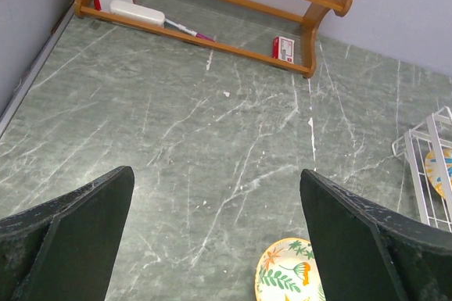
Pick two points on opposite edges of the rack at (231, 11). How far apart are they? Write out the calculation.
Actual size ≈ 50.5 cm
Endpoints: (75, 11), (346, 11)
Size in pixels = 346 - 75 = 271 px
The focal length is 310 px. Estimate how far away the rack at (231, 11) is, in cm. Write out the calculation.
Distance = focal length * actual size / size in pixels = 310 * 50.5 / 271 = 57.8 cm
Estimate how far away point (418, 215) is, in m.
0.56
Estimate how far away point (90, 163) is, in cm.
45.4
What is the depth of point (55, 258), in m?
0.08
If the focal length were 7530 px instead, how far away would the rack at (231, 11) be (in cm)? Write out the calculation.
Distance = focal length * actual size / size in pixels = 7530 * 50.5 / 271 = 1403.2 cm
